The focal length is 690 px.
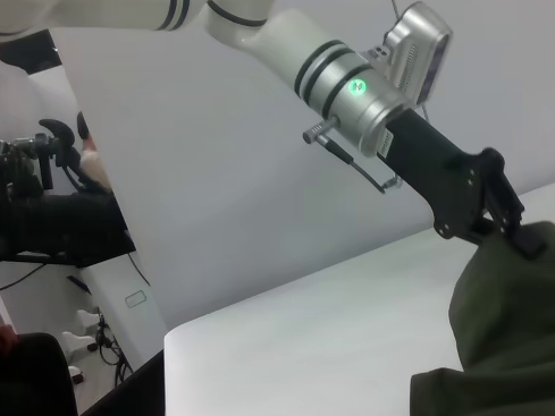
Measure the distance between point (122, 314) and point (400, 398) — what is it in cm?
136.3

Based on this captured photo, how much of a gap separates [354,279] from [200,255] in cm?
20.6

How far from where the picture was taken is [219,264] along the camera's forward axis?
0.873m

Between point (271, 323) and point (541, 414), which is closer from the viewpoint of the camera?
point (541, 414)

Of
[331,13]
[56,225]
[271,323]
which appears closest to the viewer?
[271,323]

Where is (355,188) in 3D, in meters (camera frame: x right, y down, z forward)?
(0.101, -0.025, 0.886)

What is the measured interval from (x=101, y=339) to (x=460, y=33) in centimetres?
153.8

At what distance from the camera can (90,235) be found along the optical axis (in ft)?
5.655

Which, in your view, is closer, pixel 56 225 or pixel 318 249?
pixel 318 249

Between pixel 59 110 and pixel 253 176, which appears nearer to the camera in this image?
pixel 253 176

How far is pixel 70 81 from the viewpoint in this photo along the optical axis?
82.7 centimetres

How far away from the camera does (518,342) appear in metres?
0.454

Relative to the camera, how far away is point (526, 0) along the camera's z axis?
881 millimetres

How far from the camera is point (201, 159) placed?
0.854 m

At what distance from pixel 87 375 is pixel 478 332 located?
10.036ft

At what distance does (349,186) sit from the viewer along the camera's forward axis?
0.884 m

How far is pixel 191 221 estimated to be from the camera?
2.831 feet

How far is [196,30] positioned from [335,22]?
0.170 meters

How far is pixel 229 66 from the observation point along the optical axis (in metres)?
0.842

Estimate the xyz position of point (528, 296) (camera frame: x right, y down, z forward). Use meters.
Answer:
(0.165, 0.058, 0.452)

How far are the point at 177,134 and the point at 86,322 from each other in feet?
11.381

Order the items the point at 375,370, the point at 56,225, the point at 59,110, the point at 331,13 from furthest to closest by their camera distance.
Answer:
the point at 59,110, the point at 56,225, the point at 331,13, the point at 375,370

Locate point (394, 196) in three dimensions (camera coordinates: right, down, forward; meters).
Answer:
(0.153, -0.015, 0.895)
